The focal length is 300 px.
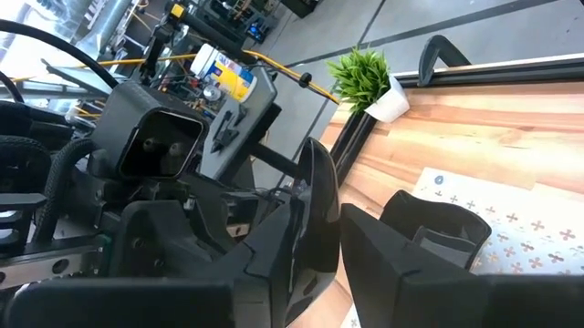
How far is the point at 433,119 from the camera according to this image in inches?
19.55

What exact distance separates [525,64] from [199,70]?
2.804 ft

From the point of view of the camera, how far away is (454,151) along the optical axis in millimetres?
436

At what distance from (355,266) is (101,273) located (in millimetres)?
120

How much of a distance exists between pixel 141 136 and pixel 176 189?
1.55 inches

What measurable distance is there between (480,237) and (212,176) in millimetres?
828

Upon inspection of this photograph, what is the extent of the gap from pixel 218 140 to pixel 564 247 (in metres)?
0.942

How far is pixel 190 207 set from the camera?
0.583 ft

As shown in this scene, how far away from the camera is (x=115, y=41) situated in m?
5.001

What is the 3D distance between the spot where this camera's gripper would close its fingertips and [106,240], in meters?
0.106

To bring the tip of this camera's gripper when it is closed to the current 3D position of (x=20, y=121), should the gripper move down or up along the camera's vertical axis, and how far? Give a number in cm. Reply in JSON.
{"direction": "up", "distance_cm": 4.9}

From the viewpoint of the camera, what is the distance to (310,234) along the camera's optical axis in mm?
90

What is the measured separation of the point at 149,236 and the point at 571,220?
24.7 cm

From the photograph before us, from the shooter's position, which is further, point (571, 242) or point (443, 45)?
point (443, 45)

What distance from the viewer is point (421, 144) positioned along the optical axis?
49.4cm

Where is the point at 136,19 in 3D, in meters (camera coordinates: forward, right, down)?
(5.017, -2.641, -2.504)

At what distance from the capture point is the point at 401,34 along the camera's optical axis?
2288mm

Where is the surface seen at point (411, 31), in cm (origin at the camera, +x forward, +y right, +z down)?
(220.3, 91.5, -100.8)

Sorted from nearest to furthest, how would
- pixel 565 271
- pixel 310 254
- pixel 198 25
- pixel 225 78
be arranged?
pixel 310 254 < pixel 565 271 < pixel 225 78 < pixel 198 25

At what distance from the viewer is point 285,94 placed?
12.625 ft

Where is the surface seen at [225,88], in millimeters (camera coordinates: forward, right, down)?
(1013, -222, -263)

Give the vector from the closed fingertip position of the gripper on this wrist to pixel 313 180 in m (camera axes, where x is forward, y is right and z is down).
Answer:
(-0.011, -0.003, -0.013)

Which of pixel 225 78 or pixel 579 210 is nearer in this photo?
pixel 579 210

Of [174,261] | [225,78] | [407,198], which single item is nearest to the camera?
[174,261]

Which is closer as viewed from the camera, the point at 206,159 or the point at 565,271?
the point at 565,271

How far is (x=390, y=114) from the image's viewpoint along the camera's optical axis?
22.09 inches

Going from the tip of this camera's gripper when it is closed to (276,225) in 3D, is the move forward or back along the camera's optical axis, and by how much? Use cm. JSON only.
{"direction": "back", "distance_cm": 2.6}
